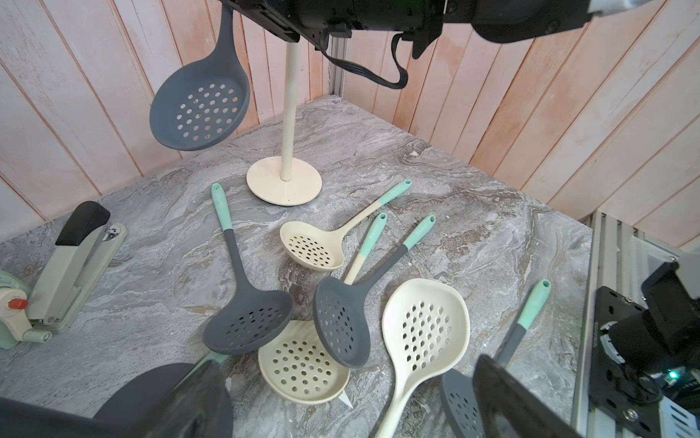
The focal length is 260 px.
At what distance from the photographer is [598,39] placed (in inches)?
17.62

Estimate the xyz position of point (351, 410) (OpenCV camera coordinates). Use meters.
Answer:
(0.001, 0.198, 0.280)

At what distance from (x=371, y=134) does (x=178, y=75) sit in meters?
0.458

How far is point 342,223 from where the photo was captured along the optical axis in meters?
0.449

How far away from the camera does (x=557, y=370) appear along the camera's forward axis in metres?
0.337

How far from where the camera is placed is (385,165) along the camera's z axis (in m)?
0.570

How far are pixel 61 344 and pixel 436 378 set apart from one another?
432 millimetres

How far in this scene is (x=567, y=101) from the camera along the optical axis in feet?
1.666

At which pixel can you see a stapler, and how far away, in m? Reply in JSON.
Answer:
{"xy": [78, 258], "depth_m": 0.312}

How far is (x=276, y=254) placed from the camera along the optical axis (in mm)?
392

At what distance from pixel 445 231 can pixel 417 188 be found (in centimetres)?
11.0

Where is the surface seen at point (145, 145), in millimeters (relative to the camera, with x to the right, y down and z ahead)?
(-372, -124, 463)

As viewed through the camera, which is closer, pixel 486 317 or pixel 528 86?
pixel 486 317

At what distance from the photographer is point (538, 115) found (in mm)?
547

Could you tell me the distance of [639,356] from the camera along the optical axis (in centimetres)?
32.8

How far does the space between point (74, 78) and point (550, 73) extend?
791mm

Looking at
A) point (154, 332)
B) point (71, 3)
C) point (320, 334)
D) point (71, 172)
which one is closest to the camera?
point (320, 334)

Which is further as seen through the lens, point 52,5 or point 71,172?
point 71,172
